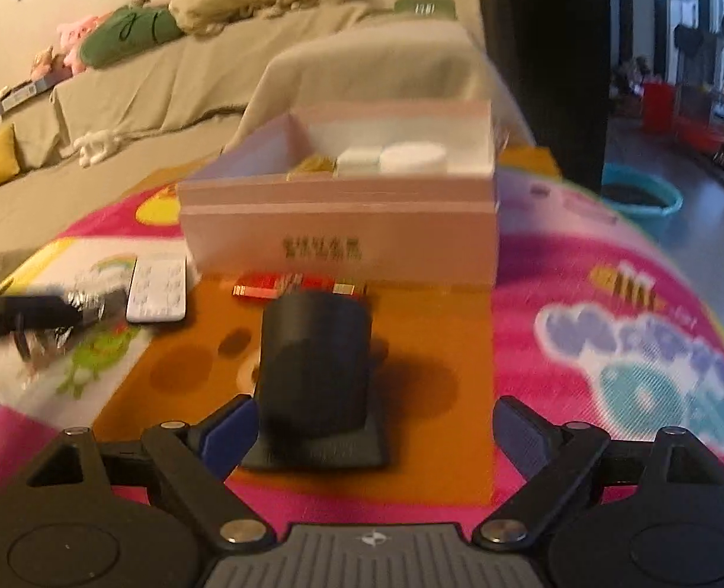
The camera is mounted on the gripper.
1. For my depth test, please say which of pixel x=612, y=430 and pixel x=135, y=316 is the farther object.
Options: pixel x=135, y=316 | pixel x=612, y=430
pixel x=135, y=316
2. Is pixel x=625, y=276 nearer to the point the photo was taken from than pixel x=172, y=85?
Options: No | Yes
Yes
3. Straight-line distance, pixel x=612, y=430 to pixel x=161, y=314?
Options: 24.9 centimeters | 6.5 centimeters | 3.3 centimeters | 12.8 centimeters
24.9 centimeters
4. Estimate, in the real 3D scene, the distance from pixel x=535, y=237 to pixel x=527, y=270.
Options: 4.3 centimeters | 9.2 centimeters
4.3 centimeters
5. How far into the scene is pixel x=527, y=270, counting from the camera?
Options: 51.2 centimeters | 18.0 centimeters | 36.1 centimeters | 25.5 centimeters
25.5 centimeters
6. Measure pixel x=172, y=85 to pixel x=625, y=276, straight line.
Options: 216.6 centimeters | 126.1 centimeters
126.1 centimeters
